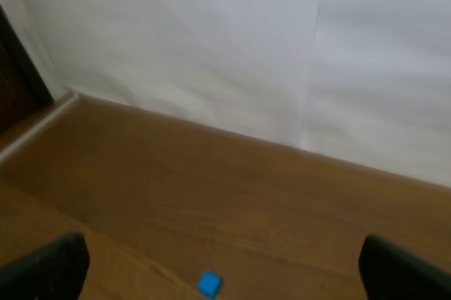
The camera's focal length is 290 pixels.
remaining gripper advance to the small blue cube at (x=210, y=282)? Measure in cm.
22.1 cm
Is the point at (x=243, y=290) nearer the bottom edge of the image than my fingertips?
yes
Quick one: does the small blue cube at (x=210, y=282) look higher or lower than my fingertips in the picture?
lower
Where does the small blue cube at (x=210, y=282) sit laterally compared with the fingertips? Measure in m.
left 0.021 m
